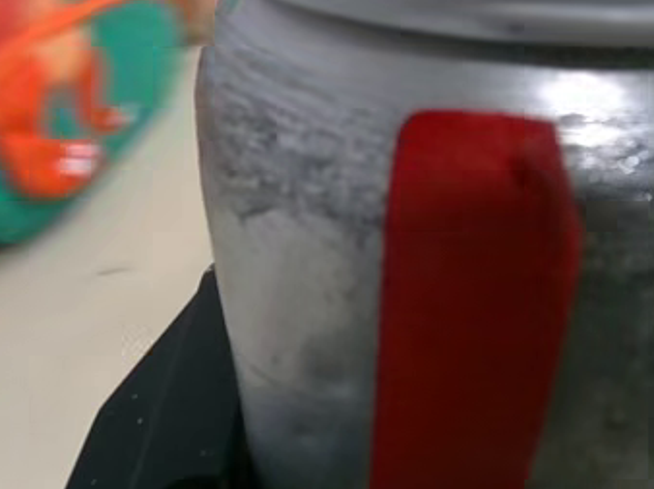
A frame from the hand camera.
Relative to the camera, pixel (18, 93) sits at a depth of 369 mm.
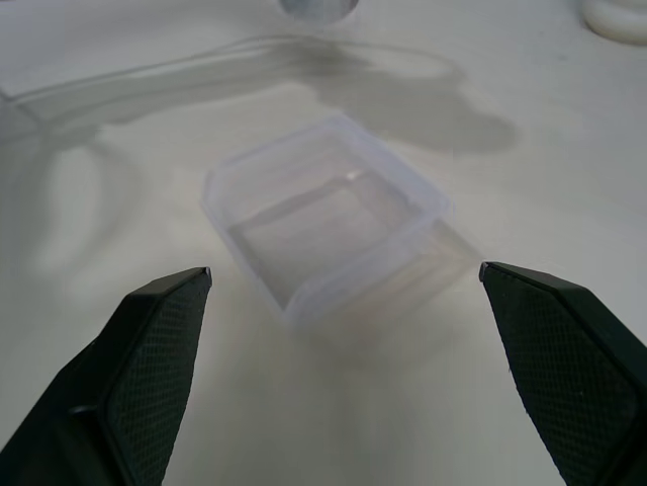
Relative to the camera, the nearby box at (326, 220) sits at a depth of 260 mm.
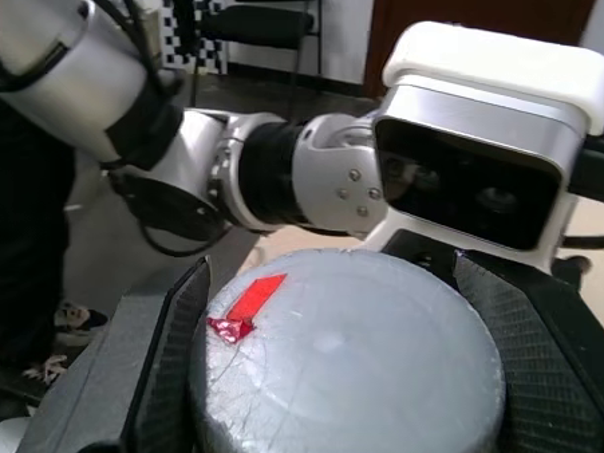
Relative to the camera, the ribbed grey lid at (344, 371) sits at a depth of 72 mm.
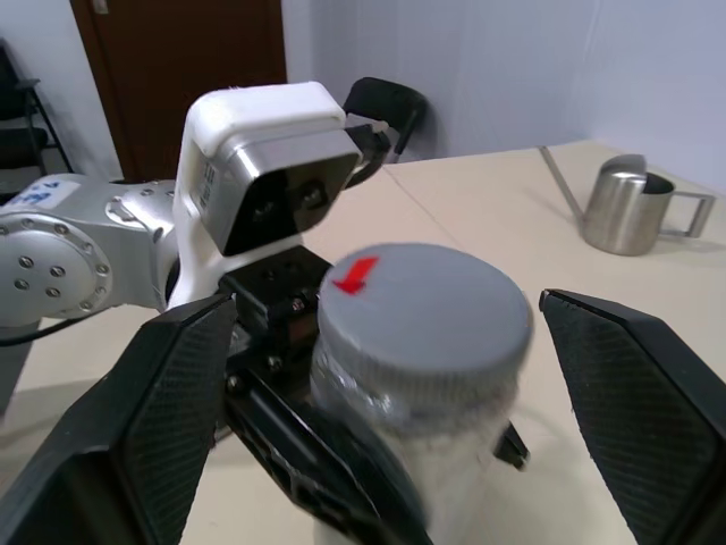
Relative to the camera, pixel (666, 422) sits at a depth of 64 mm.
